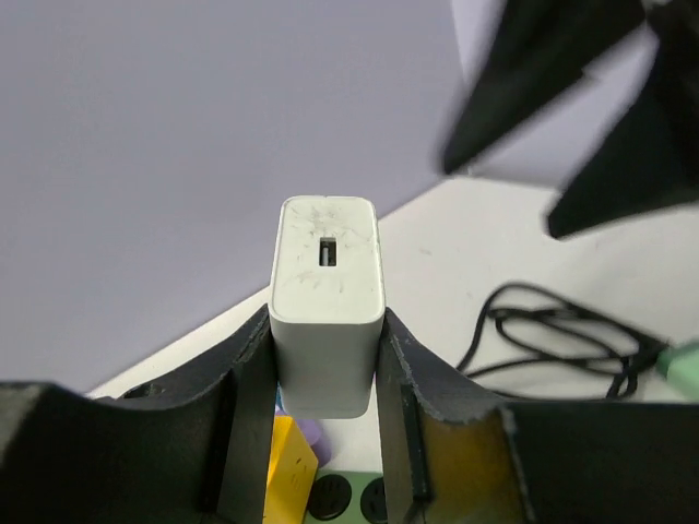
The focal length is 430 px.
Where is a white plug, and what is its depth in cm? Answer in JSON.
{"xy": [326, 299], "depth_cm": 11.4}
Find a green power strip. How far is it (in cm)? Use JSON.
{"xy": [357, 480], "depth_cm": 33.7}
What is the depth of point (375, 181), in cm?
79.2
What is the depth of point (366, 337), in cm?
11.4
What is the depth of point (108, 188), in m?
0.552
